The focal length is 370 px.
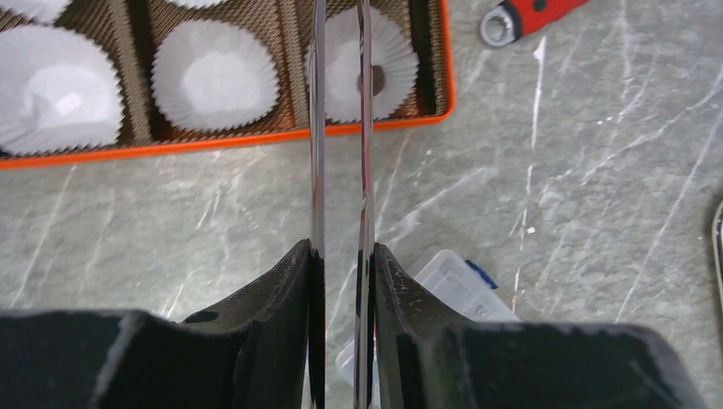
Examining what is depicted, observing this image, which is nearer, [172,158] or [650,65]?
[172,158]

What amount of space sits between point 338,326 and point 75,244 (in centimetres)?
22.1

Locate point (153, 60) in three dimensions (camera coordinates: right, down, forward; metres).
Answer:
(-0.140, -0.100, 0.248)

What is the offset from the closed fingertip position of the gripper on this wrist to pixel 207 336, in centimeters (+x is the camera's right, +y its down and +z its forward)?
(-1.2, -0.2, -10.5)

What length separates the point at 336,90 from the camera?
0.291 m

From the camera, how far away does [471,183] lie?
0.332m

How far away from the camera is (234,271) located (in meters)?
0.306

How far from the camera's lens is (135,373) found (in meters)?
0.036

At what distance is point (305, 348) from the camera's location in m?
0.116

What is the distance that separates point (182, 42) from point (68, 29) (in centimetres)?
7.4

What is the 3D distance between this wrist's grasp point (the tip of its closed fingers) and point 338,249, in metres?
0.171

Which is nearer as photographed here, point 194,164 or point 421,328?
point 421,328

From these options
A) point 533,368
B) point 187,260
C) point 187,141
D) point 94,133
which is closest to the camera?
point 533,368

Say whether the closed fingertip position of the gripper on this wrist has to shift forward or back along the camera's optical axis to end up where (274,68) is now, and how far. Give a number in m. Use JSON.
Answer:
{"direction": "forward", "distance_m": 0.113}

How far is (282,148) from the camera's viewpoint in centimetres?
29.9

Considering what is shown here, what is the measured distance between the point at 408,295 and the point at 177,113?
0.239 meters

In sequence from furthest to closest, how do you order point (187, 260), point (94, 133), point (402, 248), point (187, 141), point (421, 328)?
point (402, 248)
point (187, 260)
point (94, 133)
point (187, 141)
point (421, 328)

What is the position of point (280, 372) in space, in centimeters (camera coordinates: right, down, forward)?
(-1.8, 3.7, 8.2)

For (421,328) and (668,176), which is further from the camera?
(668,176)

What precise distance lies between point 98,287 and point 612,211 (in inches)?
18.45

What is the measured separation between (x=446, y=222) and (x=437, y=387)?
0.990ft

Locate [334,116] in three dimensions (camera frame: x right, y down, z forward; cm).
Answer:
(-2.0, -7.0, 28.3)

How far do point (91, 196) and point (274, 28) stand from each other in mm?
188

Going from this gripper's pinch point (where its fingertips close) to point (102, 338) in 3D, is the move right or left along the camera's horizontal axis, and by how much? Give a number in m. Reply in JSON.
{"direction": "left", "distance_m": 0.017}

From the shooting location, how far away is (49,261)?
11.04 inches

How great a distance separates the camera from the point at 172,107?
0.847 feet

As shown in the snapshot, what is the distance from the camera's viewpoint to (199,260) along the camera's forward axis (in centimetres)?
30.0
